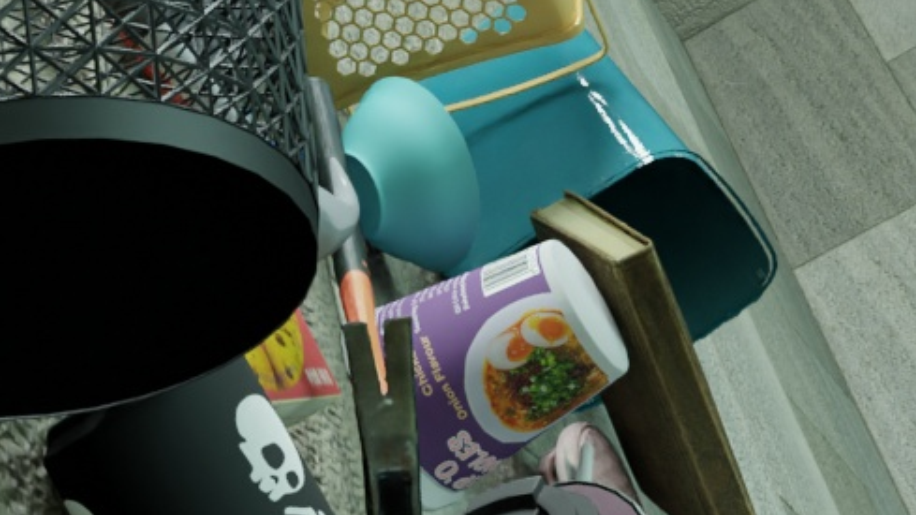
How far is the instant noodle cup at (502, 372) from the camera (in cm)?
94.0
